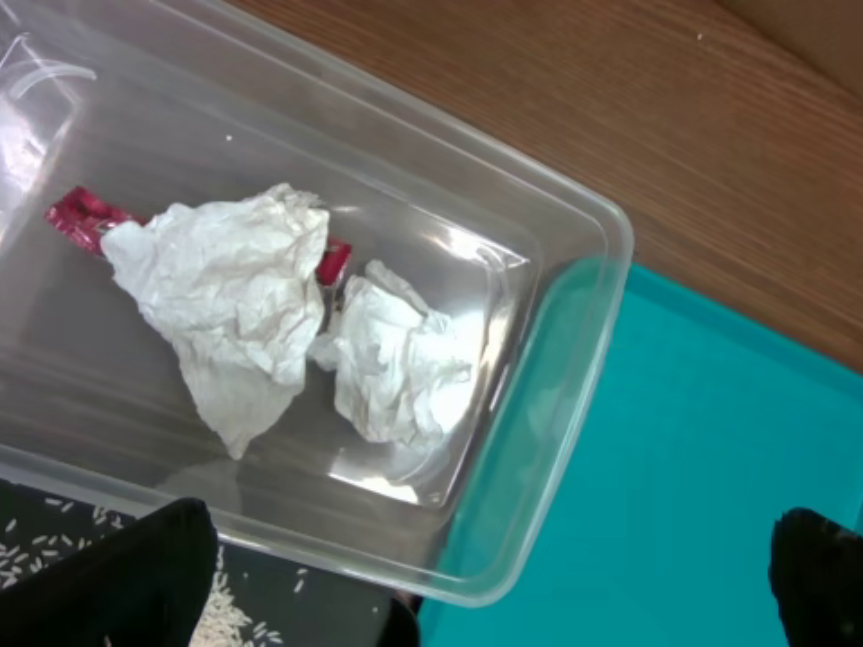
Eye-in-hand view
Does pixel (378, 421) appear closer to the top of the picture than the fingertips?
Yes.
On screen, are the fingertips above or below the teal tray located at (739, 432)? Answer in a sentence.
The fingertips appear below the teal tray located at (739, 432) in the picture.
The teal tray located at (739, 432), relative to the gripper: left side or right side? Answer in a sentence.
With the gripper as reference, the teal tray located at (739, 432) sits to the right.
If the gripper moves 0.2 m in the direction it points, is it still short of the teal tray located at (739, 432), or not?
yes
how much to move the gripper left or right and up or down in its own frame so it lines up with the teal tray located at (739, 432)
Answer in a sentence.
The sideways and vertical offset from the gripper's axis to the teal tray located at (739, 432) is 0.168 m right and 0.171 m down.
